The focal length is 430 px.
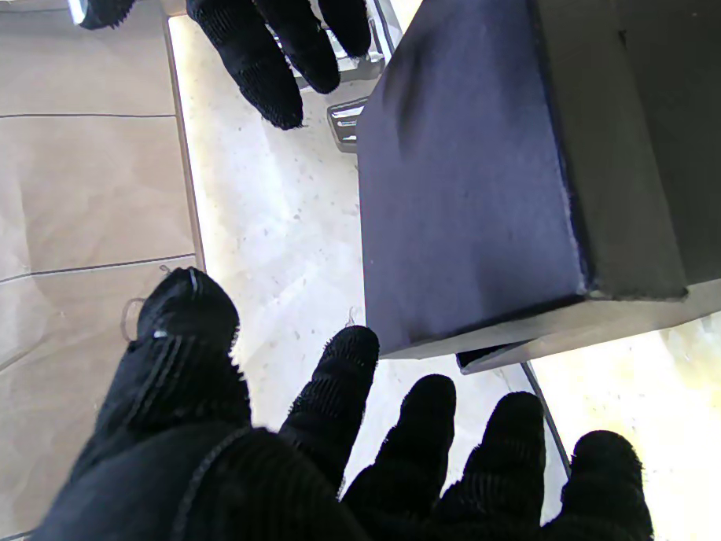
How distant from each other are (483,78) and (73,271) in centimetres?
45.1

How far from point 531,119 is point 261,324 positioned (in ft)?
1.250

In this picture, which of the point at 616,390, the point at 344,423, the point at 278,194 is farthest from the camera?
the point at 278,194

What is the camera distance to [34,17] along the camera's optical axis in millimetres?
632

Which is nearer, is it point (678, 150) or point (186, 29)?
point (678, 150)

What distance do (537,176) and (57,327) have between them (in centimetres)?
45.3

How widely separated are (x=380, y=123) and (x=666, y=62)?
0.132 meters

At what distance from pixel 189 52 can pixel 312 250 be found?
1.296 feet

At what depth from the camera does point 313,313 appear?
1.573 feet

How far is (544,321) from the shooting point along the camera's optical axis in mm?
127

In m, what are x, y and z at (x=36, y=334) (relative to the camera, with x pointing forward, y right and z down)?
(0.397, -0.307, 0.061)

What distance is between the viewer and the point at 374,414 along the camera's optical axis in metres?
0.443

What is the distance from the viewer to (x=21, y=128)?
51.9cm

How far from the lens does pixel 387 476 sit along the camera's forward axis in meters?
0.114

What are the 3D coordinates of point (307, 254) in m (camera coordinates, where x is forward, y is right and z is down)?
(0.521, -0.065, -0.019)

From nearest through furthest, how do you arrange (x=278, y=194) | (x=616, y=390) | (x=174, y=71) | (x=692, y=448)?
(x=692, y=448)
(x=616, y=390)
(x=278, y=194)
(x=174, y=71)

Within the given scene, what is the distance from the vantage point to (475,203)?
0.145 meters

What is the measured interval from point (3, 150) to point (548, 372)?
657mm

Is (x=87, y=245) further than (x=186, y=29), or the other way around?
(x=186, y=29)

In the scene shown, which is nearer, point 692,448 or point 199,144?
point 692,448

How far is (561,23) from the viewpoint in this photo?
0.410 ft

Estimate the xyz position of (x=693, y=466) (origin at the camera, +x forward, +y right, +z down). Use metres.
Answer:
(0.280, 0.219, 0.129)

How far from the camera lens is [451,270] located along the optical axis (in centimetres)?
15.8
